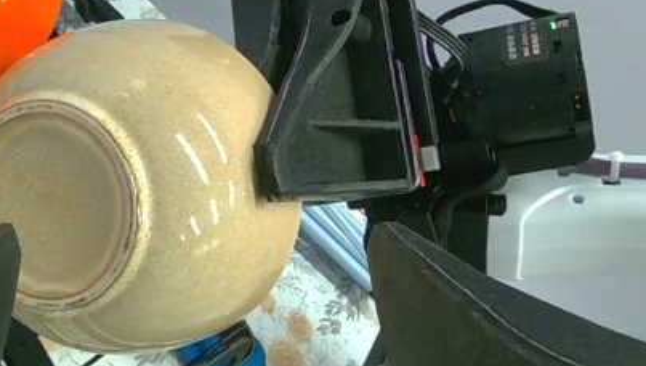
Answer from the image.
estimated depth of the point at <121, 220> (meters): 0.174
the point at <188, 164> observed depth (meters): 0.181
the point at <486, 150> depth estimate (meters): 0.339
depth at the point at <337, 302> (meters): 0.694
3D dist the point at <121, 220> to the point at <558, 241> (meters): 0.270
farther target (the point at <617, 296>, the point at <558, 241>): point at <617, 296>
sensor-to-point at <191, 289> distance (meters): 0.185
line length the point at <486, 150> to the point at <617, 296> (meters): 0.573
